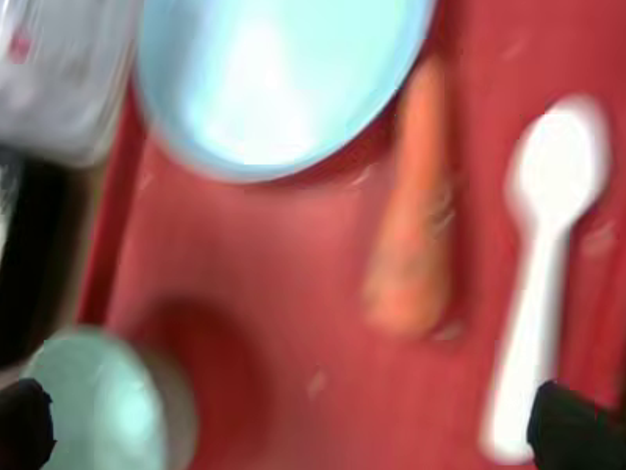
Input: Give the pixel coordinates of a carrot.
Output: column 410, row 237
